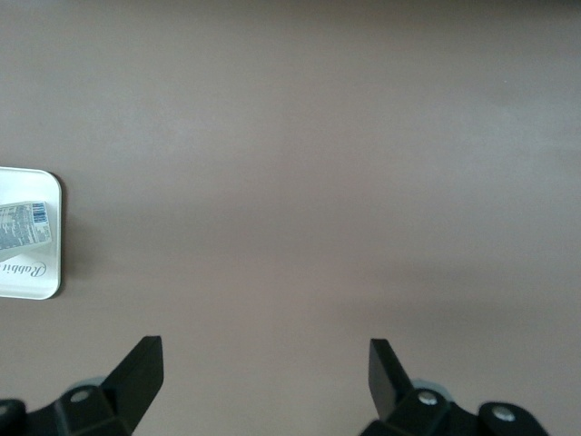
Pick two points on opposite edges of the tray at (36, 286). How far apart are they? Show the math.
Real size ≈ 22.1 cm
Edge pixels: (31, 169), (31, 299)
Size in the image = 299 − 169 = 130 px
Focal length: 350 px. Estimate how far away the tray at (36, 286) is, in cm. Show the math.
Distance = focal length × real size ÷ size in the image = 350 × 22.1 ÷ 130 = 59.5 cm
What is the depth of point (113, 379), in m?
0.116
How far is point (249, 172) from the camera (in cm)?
57.7
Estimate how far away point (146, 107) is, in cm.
56.7
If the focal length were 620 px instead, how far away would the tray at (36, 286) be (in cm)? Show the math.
Distance = focal length × real size ÷ size in the image = 620 × 22.1 ÷ 130 = 105.4 cm
